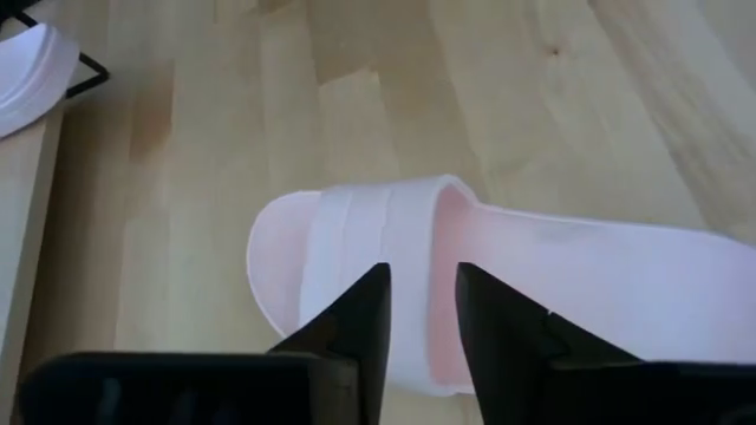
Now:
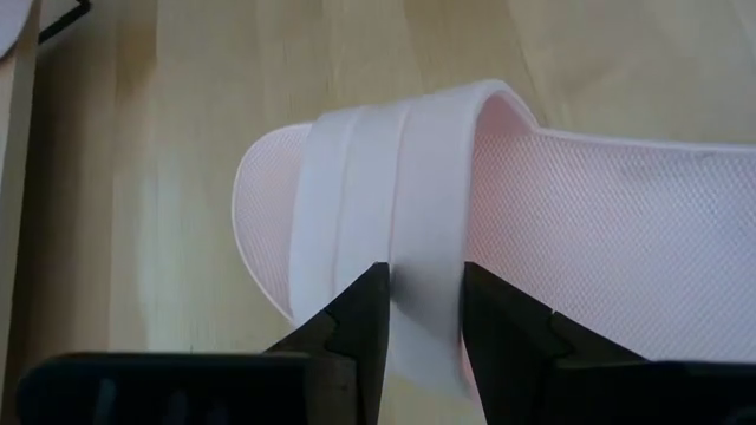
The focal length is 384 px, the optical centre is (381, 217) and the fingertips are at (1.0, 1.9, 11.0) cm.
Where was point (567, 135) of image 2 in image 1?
[499, 209]
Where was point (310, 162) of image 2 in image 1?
[319, 221]
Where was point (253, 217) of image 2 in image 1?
[266, 260]
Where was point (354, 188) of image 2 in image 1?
[353, 242]
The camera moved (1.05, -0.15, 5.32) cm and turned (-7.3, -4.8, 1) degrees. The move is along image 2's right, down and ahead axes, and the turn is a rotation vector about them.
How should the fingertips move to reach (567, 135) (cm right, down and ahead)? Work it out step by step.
Match in image 1: (499, 209)
Lens distortion: small
Without the rotation = (499, 209) rotated by (7.3, 4.8, -1) degrees = (536, 156)
Shift in x = 536 − 567 = -31 px
Pixels from centre = 536 − 381 = 155 px
Depth = (focal length × move right − pixels from centre × move ahead) / shift = (384 × 1.05 − 155 × 5.32) / (-31) = (403.2 − 824.6) / (-31) = -421.4 / (-31) = 13.6 cm
Right of the camera = (x − centre x) × depth / focal length = (567 − 381) × 13.6 / 384 = 6.6 cm
Down from the camera = (y − centre y) × depth / focal length = (135 − 217) × 13.6 / 384 = -2.9 cm
Offset = (right, down, depth) − fingertips = (6.6, -2.9, 13.6) − (1.0, 1.9, 11.0) = (5.6, -4.8, 2.6) cm
Would the fingertips close on that exact spot? no
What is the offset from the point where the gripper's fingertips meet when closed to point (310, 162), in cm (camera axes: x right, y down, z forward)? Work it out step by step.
Match in image 1: (319, 221)
Lens distortion: small
Without the rotation = (319, 221) rotated by (7.3, 4.8, -1) degrees = (351, 173)
Shift in x = 351 − 310 = 41 px
Pixels from centre = 351 − 381 = -30 px
Depth = (focal length × move right − pixels from centre × move ahead) / shift = (384 × 1.05 − (-30) × 5.32) / 41 = (403.2 − (-159.6)) / 41 = 562.8 / 41 = 13.7 cm
Right of the camera = (x − centre x) × depth / focal length = (310 − 381) × 13.7 / 384 = -2.5 cm
Down from the camera = (y − centre y) × depth / focal length = (162 − 217) × 13.7 / 384 = -2.0 cm
Offset = (right, down, depth) − fingertips = (-2.5, -2.0, 13.7) − (1.0, 1.9, 11.0) = (-3.5, -3.9, 2.7) cm
Would the fingertips close on that exact spot? no
